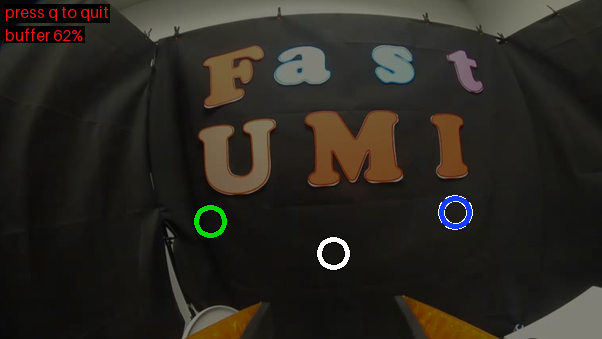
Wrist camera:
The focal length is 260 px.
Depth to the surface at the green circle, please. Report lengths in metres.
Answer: 1.072 m
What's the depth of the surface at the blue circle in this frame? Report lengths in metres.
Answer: 0.976 m
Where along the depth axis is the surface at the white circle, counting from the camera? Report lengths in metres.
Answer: 1.017 m
